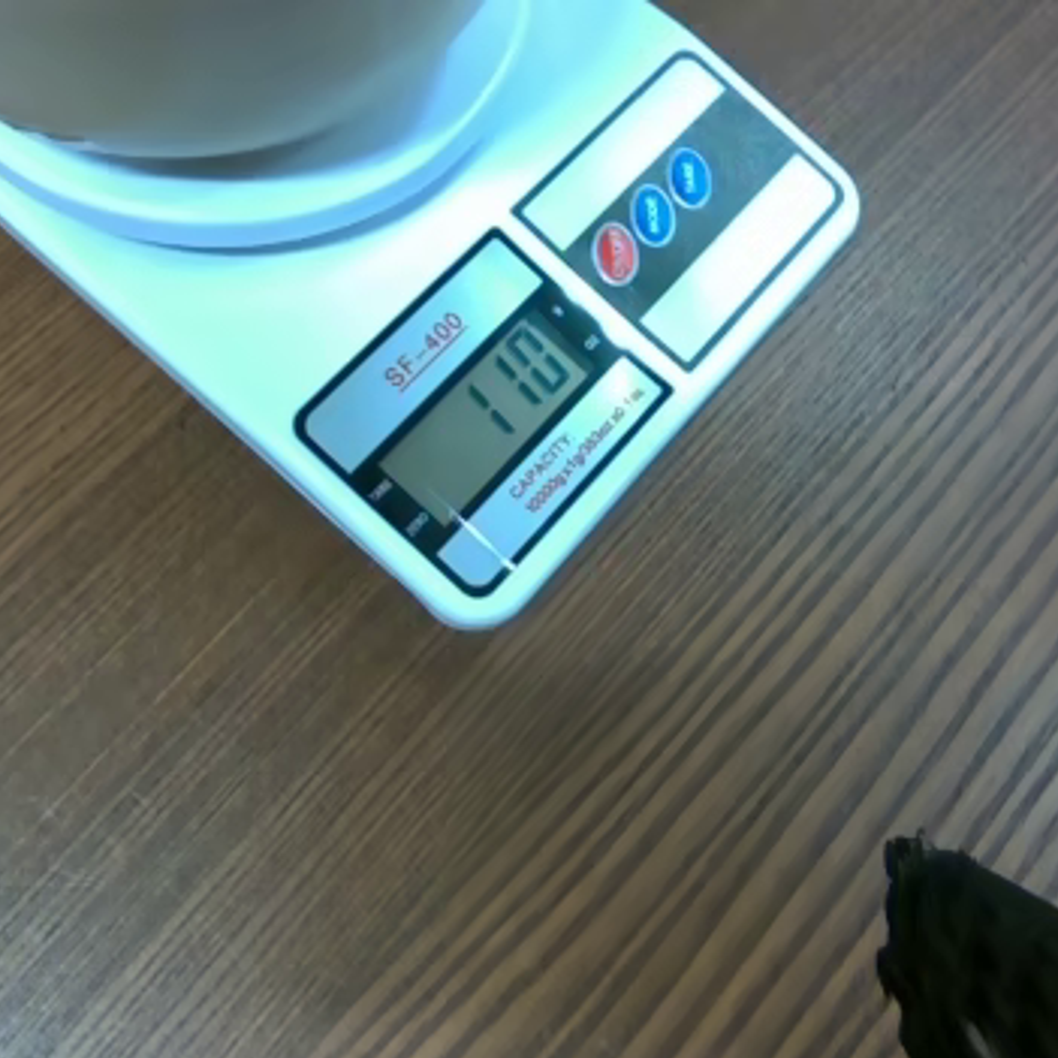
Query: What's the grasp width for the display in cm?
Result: 2.0
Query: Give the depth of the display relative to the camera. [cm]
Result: 21.5
